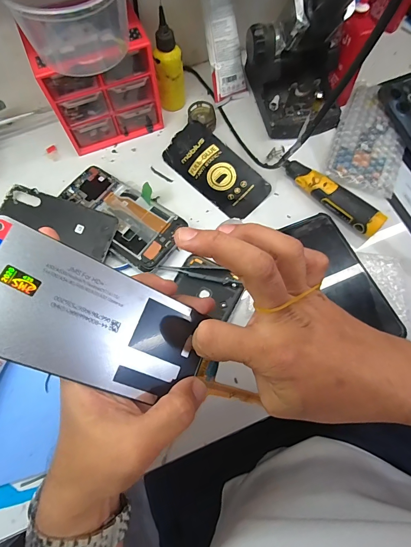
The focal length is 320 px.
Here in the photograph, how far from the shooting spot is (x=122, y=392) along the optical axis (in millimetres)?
204

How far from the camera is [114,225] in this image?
0.370 meters

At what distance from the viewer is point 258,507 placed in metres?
0.342

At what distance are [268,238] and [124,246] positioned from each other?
0.207 m

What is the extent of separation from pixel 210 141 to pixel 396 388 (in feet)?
1.150

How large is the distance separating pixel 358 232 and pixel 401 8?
391mm

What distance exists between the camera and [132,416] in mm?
194

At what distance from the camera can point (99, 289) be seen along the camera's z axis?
20.1cm

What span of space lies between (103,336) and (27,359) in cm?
4.2

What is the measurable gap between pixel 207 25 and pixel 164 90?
9.2cm

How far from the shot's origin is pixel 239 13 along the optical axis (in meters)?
0.428

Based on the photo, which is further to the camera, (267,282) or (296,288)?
(296,288)

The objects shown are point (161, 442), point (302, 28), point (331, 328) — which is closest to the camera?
point (161, 442)

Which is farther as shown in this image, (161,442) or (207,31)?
(207,31)

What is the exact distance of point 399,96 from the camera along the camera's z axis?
445mm

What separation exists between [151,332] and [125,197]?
228mm

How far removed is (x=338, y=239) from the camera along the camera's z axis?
374 millimetres

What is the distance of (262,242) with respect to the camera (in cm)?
20.8

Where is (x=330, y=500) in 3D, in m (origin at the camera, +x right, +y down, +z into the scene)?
(0.120, 0.218, 0.308)

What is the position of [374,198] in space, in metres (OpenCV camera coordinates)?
(0.217, -0.096, 0.411)

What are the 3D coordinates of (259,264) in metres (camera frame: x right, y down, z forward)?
(0.031, -0.005, 0.183)

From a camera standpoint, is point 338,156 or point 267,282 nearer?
point 267,282

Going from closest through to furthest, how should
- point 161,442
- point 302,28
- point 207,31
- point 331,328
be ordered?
point 161,442
point 331,328
point 302,28
point 207,31
